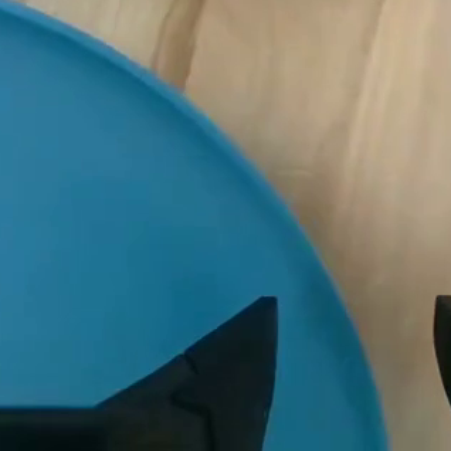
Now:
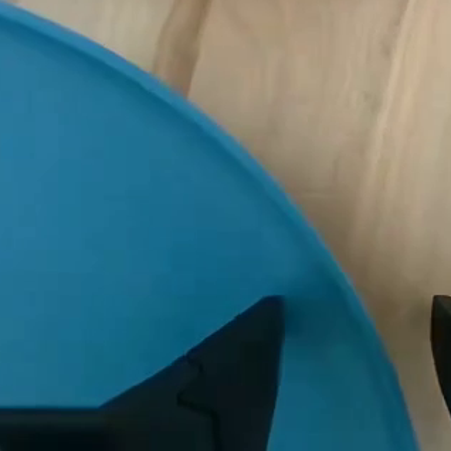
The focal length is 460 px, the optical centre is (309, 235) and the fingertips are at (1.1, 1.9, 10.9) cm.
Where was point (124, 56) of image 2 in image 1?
[123, 51]
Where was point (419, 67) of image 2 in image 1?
[393, 63]
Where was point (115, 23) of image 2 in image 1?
[118, 19]
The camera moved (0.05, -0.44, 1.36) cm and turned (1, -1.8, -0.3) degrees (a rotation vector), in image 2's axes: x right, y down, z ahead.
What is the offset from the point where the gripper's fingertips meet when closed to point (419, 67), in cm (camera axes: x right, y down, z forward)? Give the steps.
Same point in image 1: (393, 63)
Lens distortion: small
Corrected for the turn = (393, 63) rotated by (-1, 1.8, 0.3) degrees = (408, 72)
Shift in x = 408 - 419 = -11 px
Pixels from centre = 408 - 309 = 99 px
Depth = (focal length · move right - pixels from centre · move ahead) / shift = (460 · 0.05 - 99 · 1.36) / (-11) = (23 - 134.64) / (-11) = -111.64 / (-11) = 10.1 cm
Right of the camera = (x - centre x) · depth / focal length = (419 - 309) · 10.1 / 460 = 2.4 cm
Down from the camera = (y - centre y) · depth / focal length = (67 - 235) · 10.1 / 460 = -3.7 cm
From the fingertips = (right, down, depth) - fingertips = (2.4, -3.7, 10.1) - (1.1, 1.9, 10.9) = (1.3, -5.6, -0.8) cm
If I closed now, would that point be between the fingertips? no
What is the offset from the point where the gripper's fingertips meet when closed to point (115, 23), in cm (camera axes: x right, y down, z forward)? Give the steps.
Same point in image 1: (118, 19)
Lens distortion: small
Corrected for the turn = (118, 19) rotated by (-1, 1.8, 0.3) degrees = (137, 30)
Shift in x = 137 - 115 = 22 px
Pixels from centre = 137 - 309 = -172 px
Depth = (focal length · move right - pixels from centre · move ahead) / shift = (460 · 0.05 - (-172) · 1.36) / 22 = (23 - (-233.92)) / 22 = 256.92 / 22 = 11.7 cm
Right of the camera = (x - centre x) · depth / focal length = (115 - 309) · 11.7 / 460 = -4.9 cm
Down from the camera = (y - centre y) · depth / focal length = (23 - 235) · 11.7 / 460 = -5.4 cm
From the fingertips = (right, down, depth) - fingertips = (-4.9, -5.4, 11.7) - (1.1, 1.9, 10.9) = (-6.0, -7.3, 0.8) cm
If I closed now, would that point be between the fingertips? no
